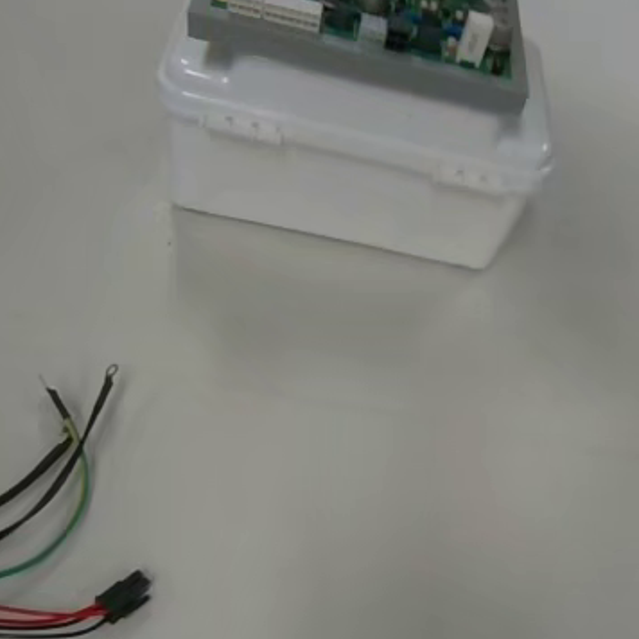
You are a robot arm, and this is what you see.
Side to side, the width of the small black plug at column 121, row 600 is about 1.7 centimetres.
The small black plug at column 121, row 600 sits 34.2 centimetres from the camera.
